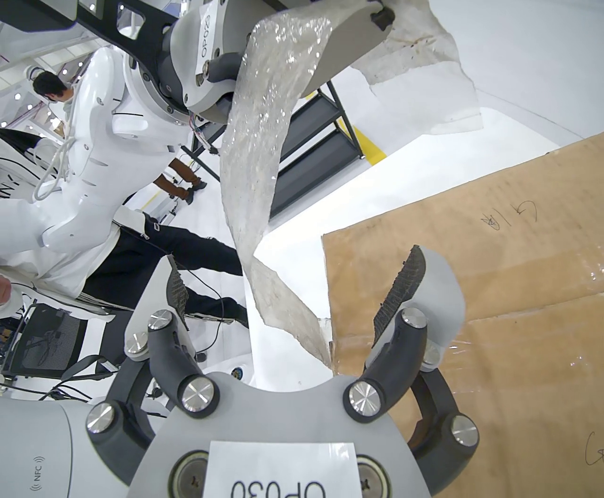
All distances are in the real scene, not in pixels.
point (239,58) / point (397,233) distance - 0.18 m.
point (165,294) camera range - 0.09 m.
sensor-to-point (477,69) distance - 1.16 m.
